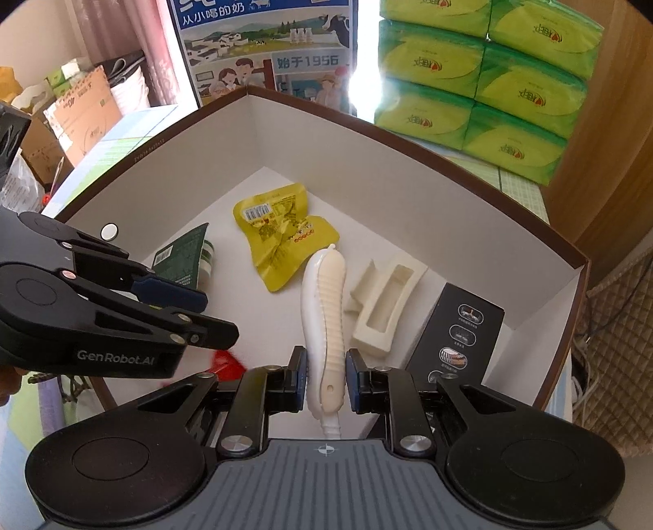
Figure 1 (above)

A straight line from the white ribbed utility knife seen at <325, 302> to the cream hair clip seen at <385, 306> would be 111 millimetres long.
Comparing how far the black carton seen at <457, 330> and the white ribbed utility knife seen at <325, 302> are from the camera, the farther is the black carton.
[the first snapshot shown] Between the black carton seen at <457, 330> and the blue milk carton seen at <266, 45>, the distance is 366 millimetres.
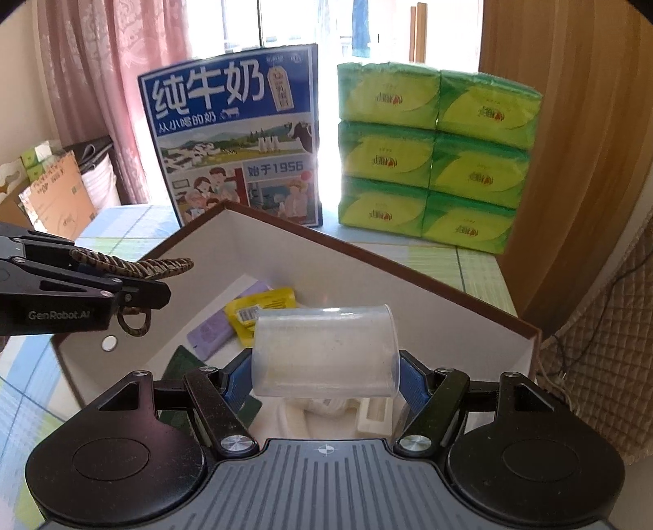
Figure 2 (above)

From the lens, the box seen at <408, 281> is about 241 millimetres away.
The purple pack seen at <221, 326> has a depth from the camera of 321 millimetres.
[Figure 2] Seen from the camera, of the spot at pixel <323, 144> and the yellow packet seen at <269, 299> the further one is the spot at pixel <323, 144>.
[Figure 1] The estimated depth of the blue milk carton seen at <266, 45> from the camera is 281 millimetres.
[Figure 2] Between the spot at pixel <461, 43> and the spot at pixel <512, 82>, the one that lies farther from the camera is the spot at pixel <461, 43>.
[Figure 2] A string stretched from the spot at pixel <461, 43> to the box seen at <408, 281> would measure 447 millimetres.
